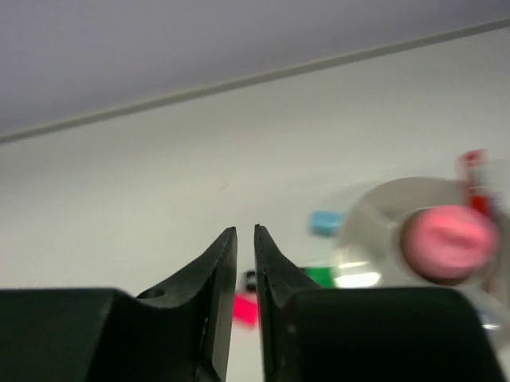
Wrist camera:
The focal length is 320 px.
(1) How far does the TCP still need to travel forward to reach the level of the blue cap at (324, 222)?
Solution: approx. 0.126 m
